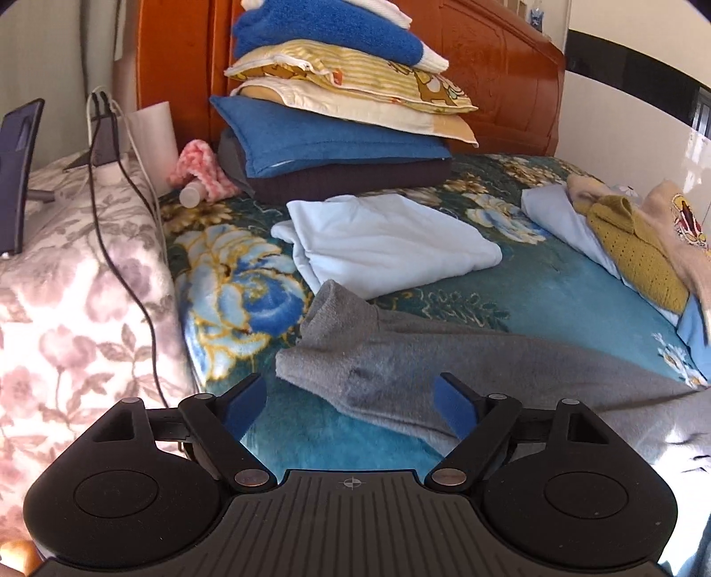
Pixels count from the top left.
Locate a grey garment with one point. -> (466,368)
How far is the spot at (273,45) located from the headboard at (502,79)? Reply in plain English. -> The spot at (273,45) and the headboard at (502,79) sit about 899 mm from each other.
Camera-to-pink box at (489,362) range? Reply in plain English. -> I can't answer that: there isn't a pink box in the photo.
